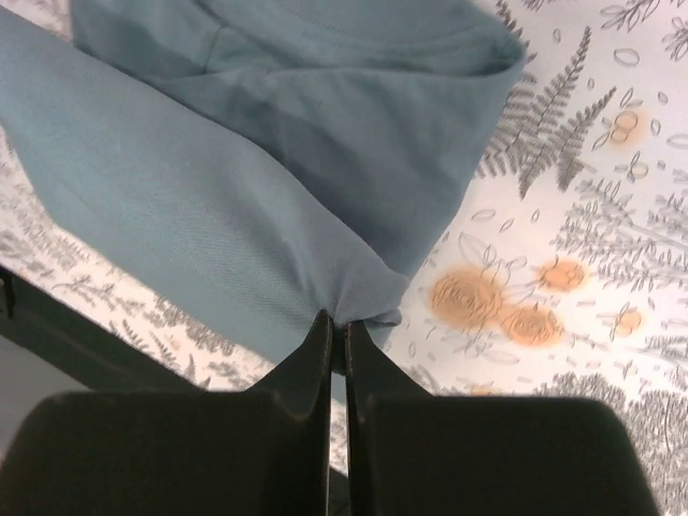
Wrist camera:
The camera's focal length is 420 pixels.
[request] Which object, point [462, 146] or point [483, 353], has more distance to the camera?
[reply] Point [483, 353]
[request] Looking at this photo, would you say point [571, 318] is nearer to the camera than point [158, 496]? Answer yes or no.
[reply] No
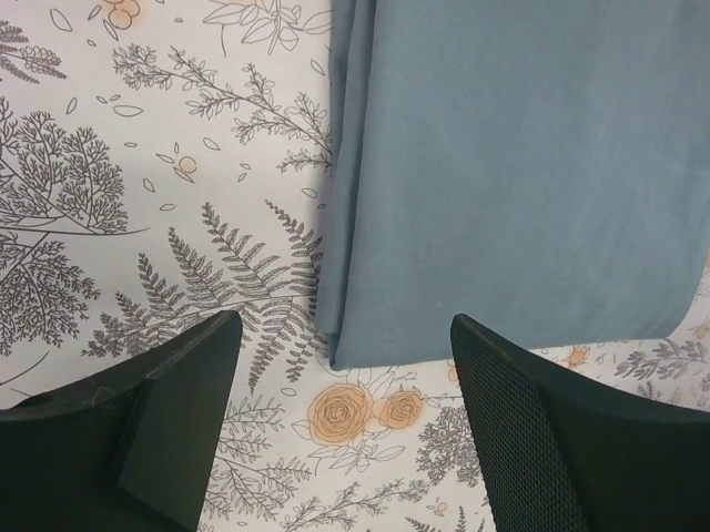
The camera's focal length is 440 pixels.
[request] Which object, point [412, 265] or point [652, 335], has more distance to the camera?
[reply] Point [652, 335]
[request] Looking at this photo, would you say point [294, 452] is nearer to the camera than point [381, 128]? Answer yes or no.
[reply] No
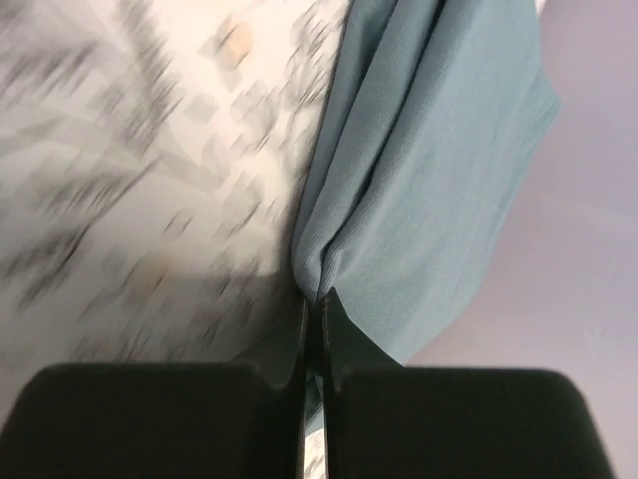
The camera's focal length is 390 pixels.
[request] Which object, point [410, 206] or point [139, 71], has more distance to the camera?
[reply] Point [410, 206]
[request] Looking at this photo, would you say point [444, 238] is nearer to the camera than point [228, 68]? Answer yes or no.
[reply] No
